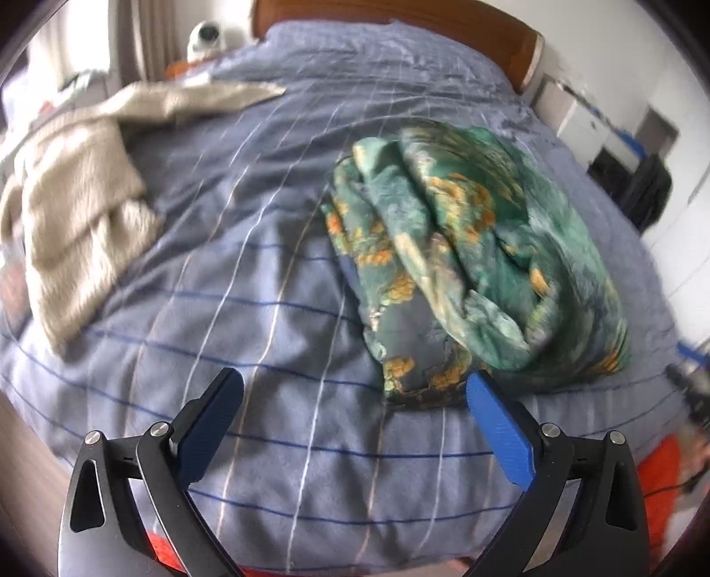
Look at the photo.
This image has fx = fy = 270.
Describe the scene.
A bedroom is seen from above the foot of a bed with a wooden headboard and a blue-grey checked cover. A crumpled green cloth with a yellow-orange floral pattern lies on the bed, and a beige cloth is draped at the left side. Two dark gripper fingers with blue pads reach in from the bottom.
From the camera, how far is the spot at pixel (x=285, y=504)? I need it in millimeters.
130
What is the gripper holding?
Nothing
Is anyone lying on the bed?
No
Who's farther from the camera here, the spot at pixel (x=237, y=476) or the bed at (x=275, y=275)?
bed at (x=275, y=275)
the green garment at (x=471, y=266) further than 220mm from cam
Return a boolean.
false
